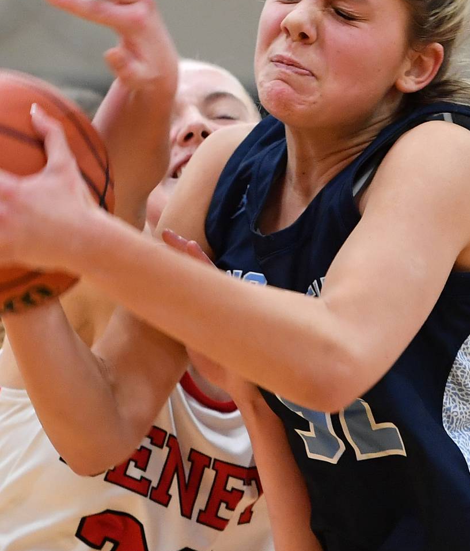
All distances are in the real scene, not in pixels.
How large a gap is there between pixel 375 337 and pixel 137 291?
341 millimetres

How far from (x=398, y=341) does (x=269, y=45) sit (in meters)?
0.88

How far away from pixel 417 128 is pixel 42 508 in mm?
1442

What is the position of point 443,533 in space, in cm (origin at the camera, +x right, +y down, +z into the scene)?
(32, 40, 395)

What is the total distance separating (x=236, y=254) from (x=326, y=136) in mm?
264

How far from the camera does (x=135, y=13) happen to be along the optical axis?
13.6 feet

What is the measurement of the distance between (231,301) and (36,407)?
39.4 inches

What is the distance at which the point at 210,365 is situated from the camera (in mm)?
4412

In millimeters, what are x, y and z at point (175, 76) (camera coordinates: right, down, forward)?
(-101, -337, 4328)

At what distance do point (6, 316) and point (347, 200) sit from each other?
0.56m

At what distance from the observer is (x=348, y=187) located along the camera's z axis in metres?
4.03

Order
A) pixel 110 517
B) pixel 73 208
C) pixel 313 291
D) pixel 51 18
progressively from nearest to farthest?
1. pixel 73 208
2. pixel 313 291
3. pixel 110 517
4. pixel 51 18

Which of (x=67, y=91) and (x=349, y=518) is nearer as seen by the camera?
(x=349, y=518)

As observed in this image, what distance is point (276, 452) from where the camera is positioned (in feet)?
14.5

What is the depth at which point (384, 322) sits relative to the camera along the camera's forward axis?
3443mm

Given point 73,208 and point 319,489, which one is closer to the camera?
point 73,208

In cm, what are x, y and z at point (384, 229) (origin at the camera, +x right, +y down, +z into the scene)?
(21, -6, 359)

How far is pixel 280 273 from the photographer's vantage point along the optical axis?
4.18 m

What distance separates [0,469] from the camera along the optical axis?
519 cm

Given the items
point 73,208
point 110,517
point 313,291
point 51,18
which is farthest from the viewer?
point 51,18

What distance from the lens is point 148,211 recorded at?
18.3 feet

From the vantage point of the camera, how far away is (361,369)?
3.36m
